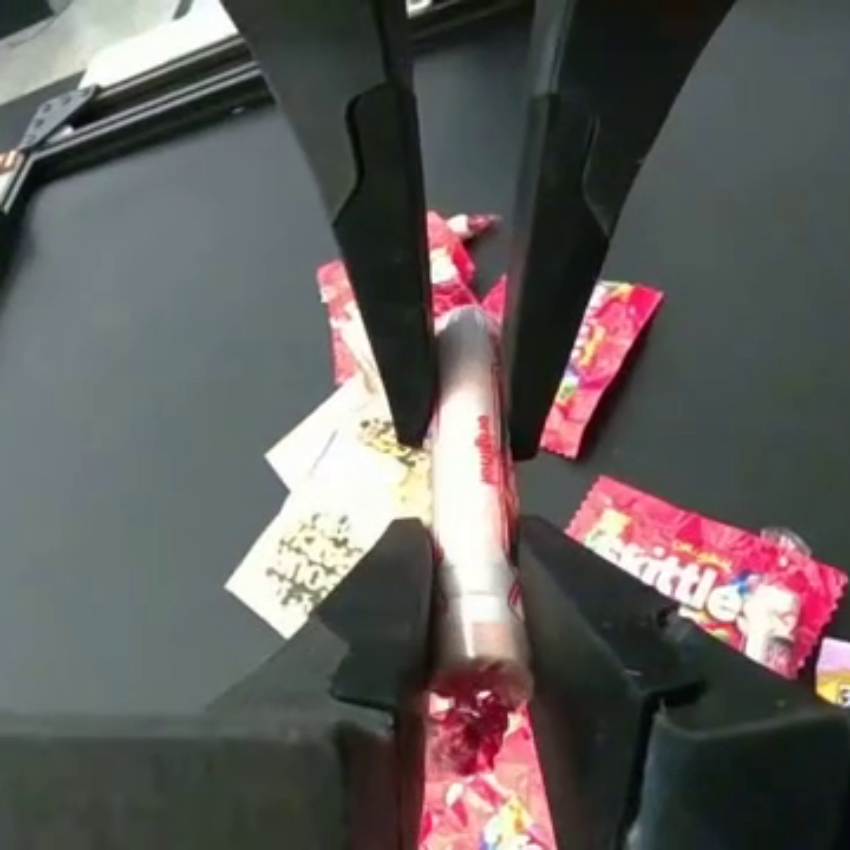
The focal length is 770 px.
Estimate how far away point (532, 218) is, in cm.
9.6
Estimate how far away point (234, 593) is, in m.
0.31
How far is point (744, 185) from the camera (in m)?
0.32
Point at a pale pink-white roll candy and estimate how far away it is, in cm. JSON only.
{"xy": [480, 633], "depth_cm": 8.6}
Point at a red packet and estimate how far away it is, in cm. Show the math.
Position in the image: (759, 593)
Opposite edges: (581, 507), (822, 628)
Size in the image = sqrt((822 - 581)**2 + (628 - 507)**2) = 270 px
Actual size ~ 8.1 cm
Distance from the camera = focal length * actual size / size in the image = 770 * 8.1 / 270 = 23.1 cm
